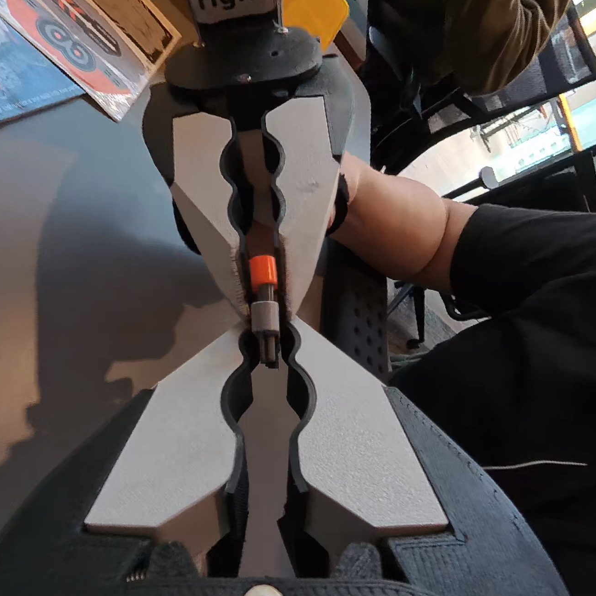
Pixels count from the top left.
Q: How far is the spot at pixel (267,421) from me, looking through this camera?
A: 10.6 inches
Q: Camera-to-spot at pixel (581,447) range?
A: 11.1 inches
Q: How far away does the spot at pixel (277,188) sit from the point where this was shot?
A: 5.5 inches
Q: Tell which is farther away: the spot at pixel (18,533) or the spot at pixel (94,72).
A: The spot at pixel (94,72)
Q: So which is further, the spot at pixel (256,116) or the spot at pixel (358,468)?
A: The spot at pixel (256,116)
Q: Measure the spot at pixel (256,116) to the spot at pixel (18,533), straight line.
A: 7.1 inches
